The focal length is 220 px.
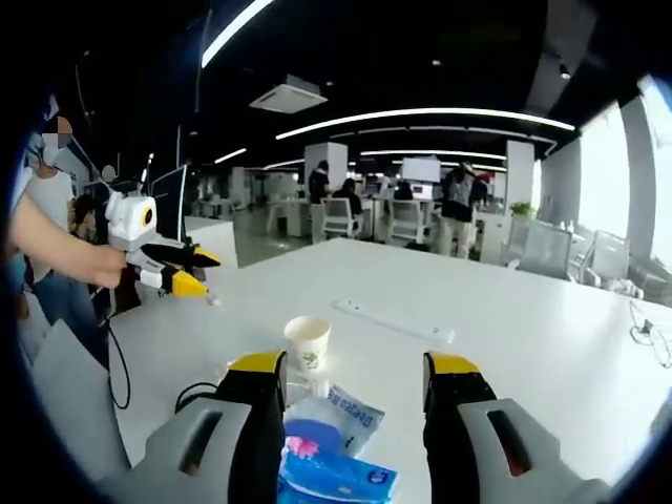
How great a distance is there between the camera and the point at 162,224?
1.782 feet

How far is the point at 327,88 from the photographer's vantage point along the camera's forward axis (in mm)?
2699

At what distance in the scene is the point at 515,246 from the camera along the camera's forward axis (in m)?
1.645

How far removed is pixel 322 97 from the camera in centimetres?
270.5

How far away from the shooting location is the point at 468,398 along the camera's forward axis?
2.27 inches

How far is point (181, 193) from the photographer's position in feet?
1.576

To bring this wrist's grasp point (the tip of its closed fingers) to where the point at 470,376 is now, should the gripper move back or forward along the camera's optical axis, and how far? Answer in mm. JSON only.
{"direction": "back", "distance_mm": 56}

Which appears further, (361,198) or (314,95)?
(361,198)

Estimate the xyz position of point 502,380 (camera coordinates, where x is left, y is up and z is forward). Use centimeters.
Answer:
(-26.3, -21.6, 27.3)

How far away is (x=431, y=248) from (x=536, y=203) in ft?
12.161

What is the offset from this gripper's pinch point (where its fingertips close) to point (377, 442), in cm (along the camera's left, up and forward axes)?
(-2.3, -18.0, 7.8)

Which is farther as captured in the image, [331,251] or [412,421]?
[331,251]

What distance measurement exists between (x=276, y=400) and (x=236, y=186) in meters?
5.642

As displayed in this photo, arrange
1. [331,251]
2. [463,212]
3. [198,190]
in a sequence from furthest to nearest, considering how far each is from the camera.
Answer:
[198,190], [463,212], [331,251]

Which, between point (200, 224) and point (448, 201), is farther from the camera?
point (448, 201)

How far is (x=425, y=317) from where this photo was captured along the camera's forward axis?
488mm

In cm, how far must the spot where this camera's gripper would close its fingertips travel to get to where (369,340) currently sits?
31.0

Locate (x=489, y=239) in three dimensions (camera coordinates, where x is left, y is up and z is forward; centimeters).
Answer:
(-178.2, 21.0, 244.0)

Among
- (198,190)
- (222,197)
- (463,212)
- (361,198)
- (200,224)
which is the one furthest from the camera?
(222,197)

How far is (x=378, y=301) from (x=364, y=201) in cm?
333.7

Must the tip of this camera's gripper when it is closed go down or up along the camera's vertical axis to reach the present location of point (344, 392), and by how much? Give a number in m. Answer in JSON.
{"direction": "down", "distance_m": 0.137}

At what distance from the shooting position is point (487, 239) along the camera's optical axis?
2461mm

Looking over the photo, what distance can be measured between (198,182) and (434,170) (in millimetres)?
4881

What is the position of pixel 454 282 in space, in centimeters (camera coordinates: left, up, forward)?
(-33.9, -8.7, 66.9)

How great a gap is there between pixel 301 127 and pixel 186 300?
494.8 centimetres

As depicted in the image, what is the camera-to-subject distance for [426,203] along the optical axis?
318.4cm

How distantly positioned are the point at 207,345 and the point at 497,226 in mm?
2987
